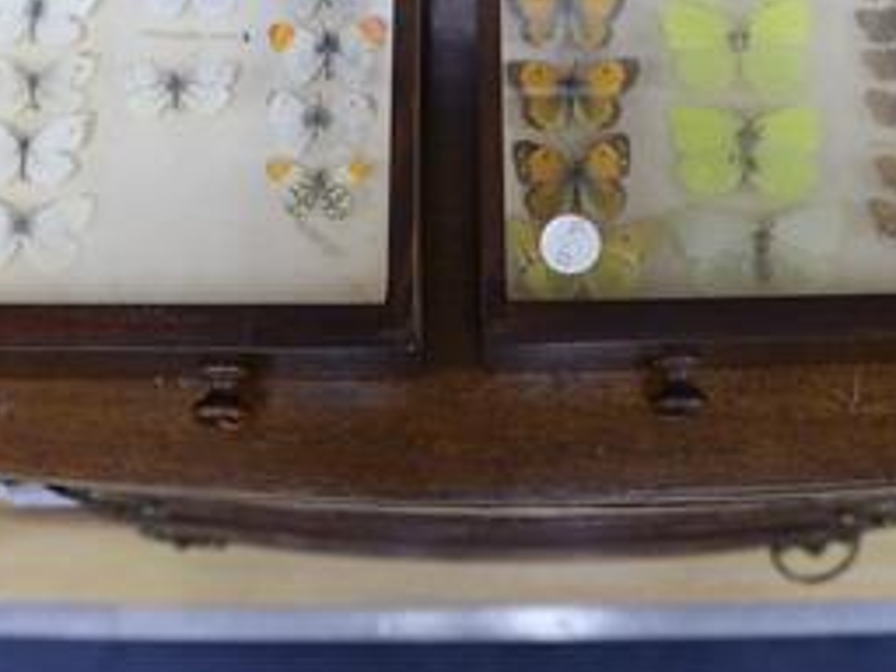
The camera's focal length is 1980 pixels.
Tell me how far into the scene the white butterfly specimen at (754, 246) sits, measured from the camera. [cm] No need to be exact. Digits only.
73
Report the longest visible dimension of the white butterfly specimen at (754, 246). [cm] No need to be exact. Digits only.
6
